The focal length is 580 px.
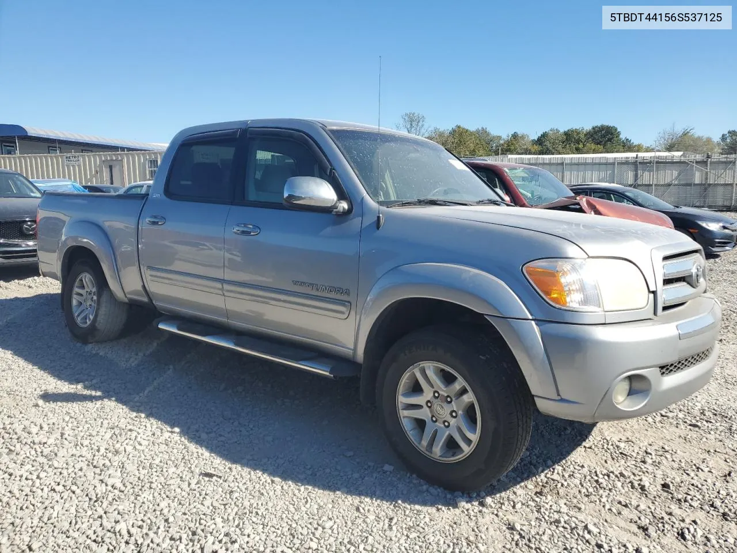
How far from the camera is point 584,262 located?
8.68 feet

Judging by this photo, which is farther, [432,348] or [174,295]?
[174,295]

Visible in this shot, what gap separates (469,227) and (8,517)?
8.66 ft

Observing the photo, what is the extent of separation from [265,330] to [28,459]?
1.54m

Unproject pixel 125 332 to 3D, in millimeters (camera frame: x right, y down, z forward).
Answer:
(-2327, 533, 5543)

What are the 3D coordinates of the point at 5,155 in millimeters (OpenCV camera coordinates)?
(-18127, -6023, 28859)

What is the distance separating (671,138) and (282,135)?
6547 centimetres

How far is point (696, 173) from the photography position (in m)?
24.7

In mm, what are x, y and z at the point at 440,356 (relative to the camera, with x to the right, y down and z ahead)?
(358, 398, 2885)

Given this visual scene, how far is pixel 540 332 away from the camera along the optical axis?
261 cm

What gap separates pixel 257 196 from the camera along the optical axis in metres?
4.03

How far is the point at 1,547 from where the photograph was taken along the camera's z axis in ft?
8.27

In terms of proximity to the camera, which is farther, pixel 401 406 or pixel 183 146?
pixel 183 146

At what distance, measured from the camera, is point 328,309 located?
11.3 feet

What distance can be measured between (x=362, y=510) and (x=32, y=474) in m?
1.81

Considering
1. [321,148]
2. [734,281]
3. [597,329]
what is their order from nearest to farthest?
[597,329], [321,148], [734,281]

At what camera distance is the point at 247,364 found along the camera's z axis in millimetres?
4953

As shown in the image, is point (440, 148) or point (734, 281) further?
point (734, 281)

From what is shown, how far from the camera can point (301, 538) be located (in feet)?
8.54

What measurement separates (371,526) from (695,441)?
2152 mm

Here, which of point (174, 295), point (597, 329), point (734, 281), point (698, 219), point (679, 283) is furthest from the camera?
point (698, 219)

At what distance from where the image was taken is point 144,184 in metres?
12.1

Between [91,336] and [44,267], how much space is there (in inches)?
44.7
